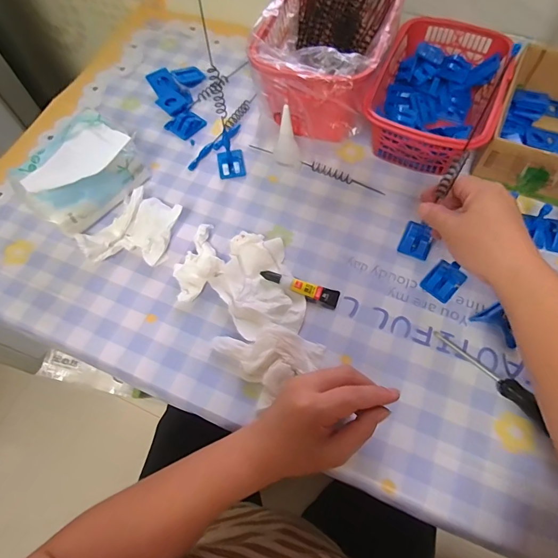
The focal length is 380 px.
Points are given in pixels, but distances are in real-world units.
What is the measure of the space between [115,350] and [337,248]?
271 millimetres

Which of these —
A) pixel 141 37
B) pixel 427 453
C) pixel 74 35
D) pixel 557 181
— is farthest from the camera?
pixel 74 35

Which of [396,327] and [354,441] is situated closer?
[354,441]

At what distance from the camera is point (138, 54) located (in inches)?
24.50

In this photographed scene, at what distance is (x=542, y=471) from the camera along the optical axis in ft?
1.103

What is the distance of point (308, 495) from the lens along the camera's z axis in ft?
2.088

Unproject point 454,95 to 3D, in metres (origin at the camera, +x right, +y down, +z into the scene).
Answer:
(0.241, -0.251, 0.526)

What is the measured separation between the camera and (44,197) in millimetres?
427

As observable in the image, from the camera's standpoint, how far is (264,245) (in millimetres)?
438

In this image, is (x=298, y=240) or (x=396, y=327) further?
(x=298, y=240)

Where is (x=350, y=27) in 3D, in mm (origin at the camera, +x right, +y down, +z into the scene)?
(97, -343, 525)

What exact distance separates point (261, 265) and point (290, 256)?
1.50 inches

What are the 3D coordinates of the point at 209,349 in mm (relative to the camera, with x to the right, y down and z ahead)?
(-73, 74, 401)

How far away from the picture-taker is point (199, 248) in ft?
1.455

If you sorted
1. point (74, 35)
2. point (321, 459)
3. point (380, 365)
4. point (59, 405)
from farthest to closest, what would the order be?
point (59, 405), point (74, 35), point (380, 365), point (321, 459)

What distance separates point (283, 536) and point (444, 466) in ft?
0.615

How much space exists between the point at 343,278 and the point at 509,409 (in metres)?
0.205

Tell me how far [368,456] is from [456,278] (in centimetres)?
20.4

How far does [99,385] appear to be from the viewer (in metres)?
0.711

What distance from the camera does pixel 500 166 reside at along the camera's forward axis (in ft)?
1.465

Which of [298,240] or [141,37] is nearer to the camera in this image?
[298,240]

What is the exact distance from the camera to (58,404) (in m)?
1.259

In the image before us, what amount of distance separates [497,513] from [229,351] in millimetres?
278
